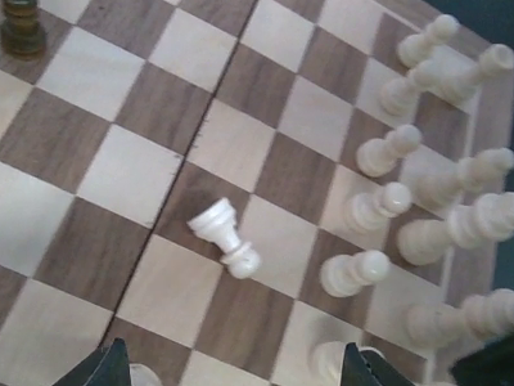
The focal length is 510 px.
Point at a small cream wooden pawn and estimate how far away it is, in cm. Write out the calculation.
Pixel: (379, 153)
Edges: (358, 166), (420, 135)
Size in the image = √((420 - 358)² + (166 - 135)²) = 69 px
True size ≈ 2.8 cm
Distance from the camera = focal length · true size / size in the image = 510 · 2.8 / 69 = 20.7 cm
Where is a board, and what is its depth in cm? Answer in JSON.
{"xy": [216, 63], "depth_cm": 20.5}
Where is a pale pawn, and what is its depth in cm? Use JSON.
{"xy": [345, 274], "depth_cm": 18.0}
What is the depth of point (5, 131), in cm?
16.9
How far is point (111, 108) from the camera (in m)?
0.184
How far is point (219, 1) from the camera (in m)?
0.216
